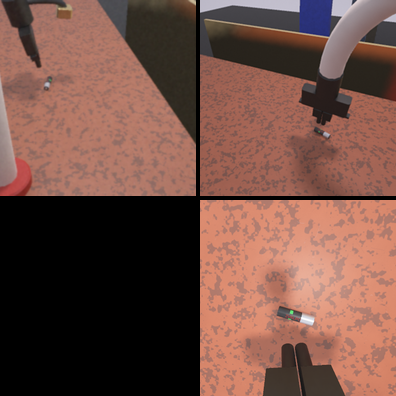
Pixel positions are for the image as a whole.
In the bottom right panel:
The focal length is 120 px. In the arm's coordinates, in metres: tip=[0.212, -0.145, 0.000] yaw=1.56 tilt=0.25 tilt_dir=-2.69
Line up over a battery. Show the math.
Battery: pixel (296, 316)
Going straight down, the gripper lands at: (294, 326)
Error right in the picture ≈ 0.003 m
Error up in the picture ≈ 0.019 m
Picture right, in the arm's axes = (cos(yaw), sin(yaw)) = (cos(1.56), sin(1.56)) = (0.011, 1.000)
Picture up, in the arm's axes = (-sin(yaw), cos(yaw)) = (-1.000, 0.011)
Move = error right * picture right + error up * picture up = 0.003 * (0.011, 1.000) + 0.019 * (-1.000, 0.011) = (-0.019, 0.003) m
Target = tip + move = (0.212, -0.145) + (-0.019, 0.003) = (0.193, -0.142) m
Distance to move = sqrt((-0.019)^2 + 0.003^2) = 0.019 m
Lined up before the move (within 0.02 m)? 0.019 < 0.02, so yes
